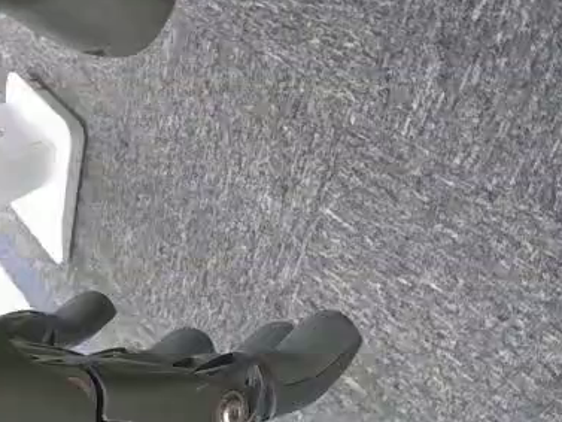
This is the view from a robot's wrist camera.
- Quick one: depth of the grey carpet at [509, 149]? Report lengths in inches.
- Looks like 24.1 inches.
